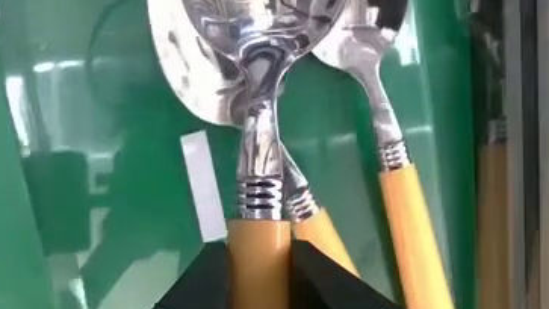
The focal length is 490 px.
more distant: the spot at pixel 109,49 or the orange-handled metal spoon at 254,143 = spot at pixel 109,49
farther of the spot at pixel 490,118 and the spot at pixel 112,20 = spot at pixel 490,118
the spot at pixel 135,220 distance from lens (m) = 0.171
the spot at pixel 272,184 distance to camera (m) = 0.103
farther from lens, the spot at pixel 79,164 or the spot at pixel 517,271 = spot at pixel 517,271
